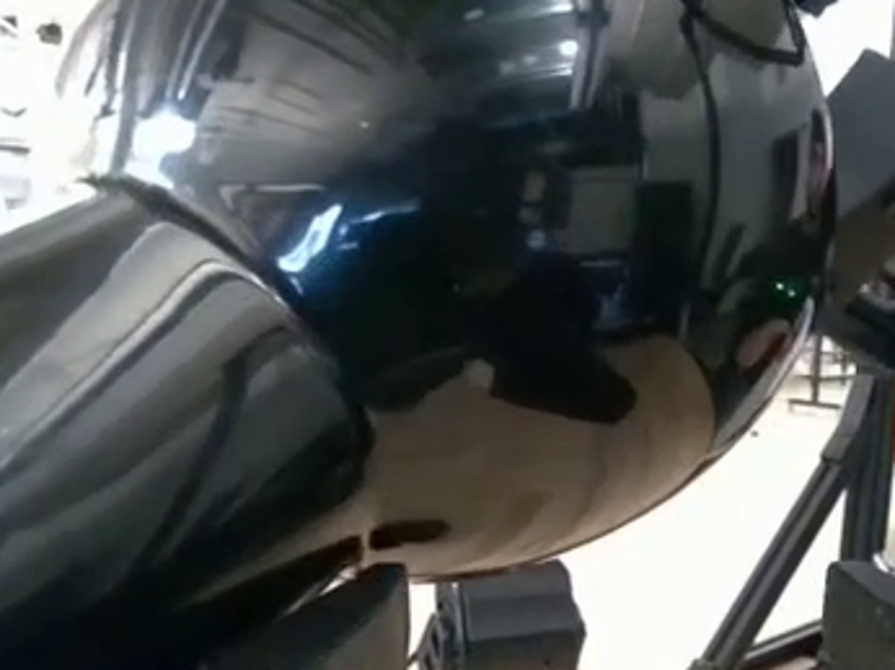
Report the horizontal and vertical correction that brings the gripper in line with the shade at [391, 267]. Answer in meters. A rough figure will do.
=> Left 0.03 metres, up 0.04 metres
So how far away from us is the shade at [391, 267] in this picture (meters)? A rough figure will do.
=> 0.09 metres
